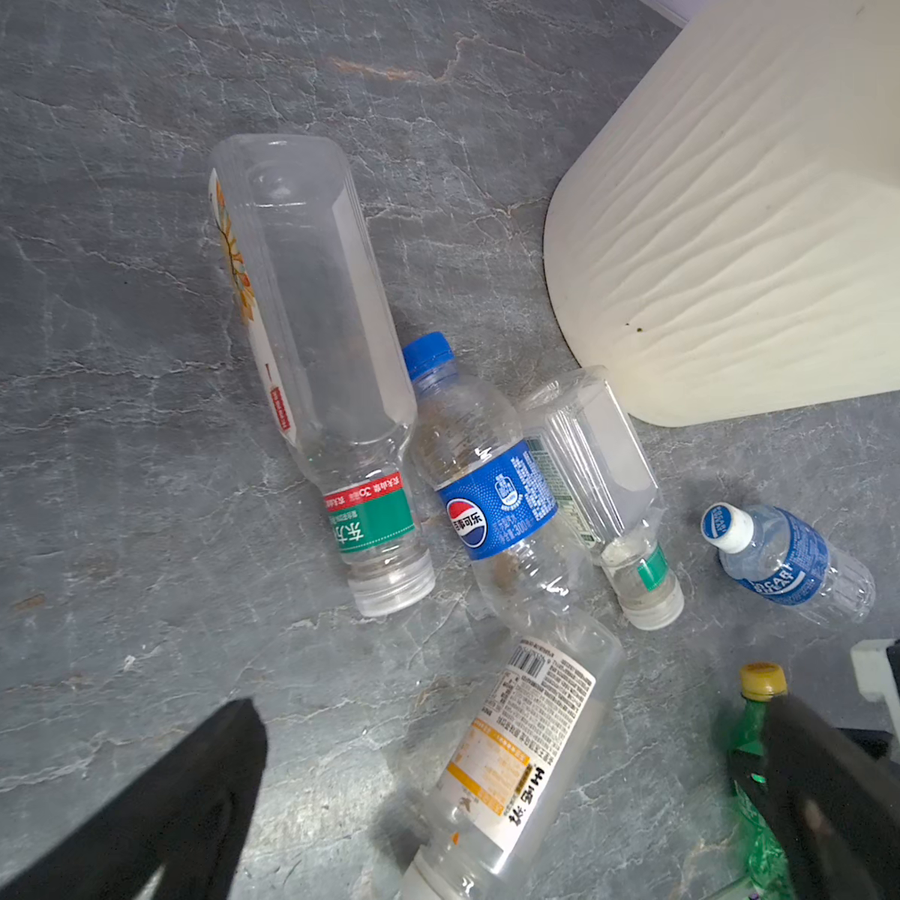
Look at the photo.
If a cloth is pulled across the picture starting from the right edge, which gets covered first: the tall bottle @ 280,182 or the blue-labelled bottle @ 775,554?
The blue-labelled bottle
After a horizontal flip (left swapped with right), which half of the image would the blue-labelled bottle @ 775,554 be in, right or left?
Left
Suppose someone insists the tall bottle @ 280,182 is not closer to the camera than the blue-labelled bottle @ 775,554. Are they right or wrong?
Wrong
